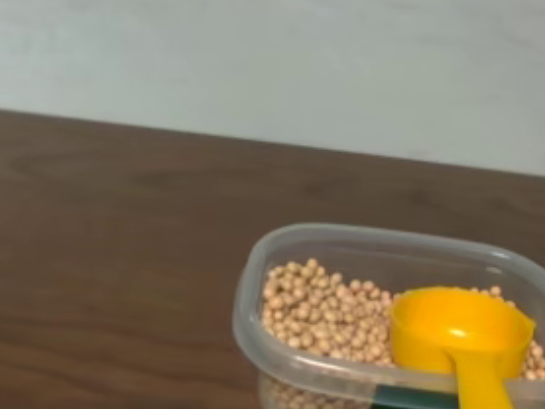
* **farther from viewpoint the spot at (211, 250) vs the spot at (109, 174):** The spot at (109, 174).
* **farther from viewpoint the spot at (52, 79) vs the spot at (516, 299):** The spot at (52, 79).
* **farther from viewpoint the spot at (303, 252) vs the spot at (396, 175):** The spot at (396, 175).
* **the spot at (516, 299) → the spot at (52, 79) length:** 46.6 cm.
* **the spot at (408, 95) range from camera:** 59.9 cm.
* **the spot at (303, 252) distance from the spot at (396, 175):** 26.7 cm.
* **est. distance the spot at (211, 250) to the spot at (408, 95):** 26.5 cm.
